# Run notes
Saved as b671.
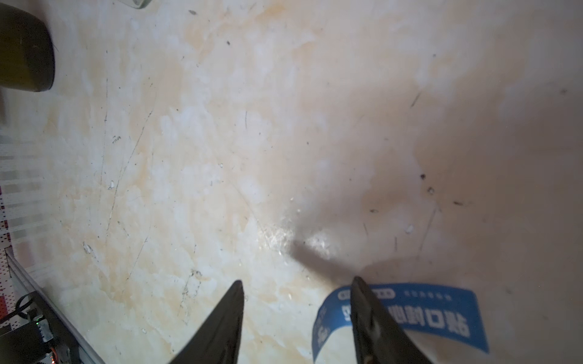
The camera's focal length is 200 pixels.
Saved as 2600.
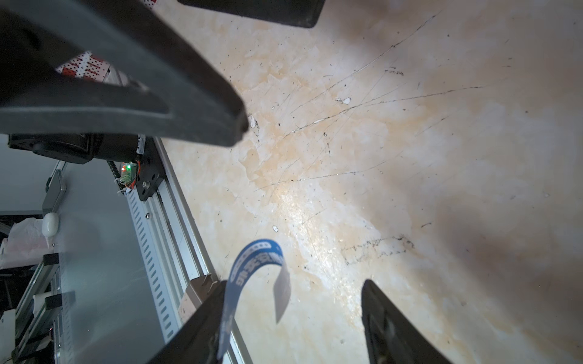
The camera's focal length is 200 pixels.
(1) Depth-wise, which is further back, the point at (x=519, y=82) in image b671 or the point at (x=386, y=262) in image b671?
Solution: It's the point at (x=386, y=262) in image b671.
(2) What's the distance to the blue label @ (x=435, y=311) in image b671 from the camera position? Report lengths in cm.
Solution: Roughly 8.4 cm from the viewpoint.
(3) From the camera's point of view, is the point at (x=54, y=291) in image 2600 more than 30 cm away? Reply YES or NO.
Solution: YES.
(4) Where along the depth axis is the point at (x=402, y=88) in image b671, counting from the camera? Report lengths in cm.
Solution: The depth is 8.1 cm.
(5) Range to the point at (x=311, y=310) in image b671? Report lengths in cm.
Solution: Approximately 11.4 cm.
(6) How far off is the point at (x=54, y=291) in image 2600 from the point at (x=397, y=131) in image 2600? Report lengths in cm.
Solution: Somewhere around 90.2 cm.
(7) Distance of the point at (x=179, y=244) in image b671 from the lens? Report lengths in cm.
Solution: It's roughly 16.2 cm from the lens.
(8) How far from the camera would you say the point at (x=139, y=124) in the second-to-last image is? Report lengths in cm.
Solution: 16.6 cm or so.
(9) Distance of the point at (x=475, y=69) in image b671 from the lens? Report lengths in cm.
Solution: Approximately 7.0 cm.
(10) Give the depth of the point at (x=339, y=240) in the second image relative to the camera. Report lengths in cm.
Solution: Somewhere near 18.9 cm.
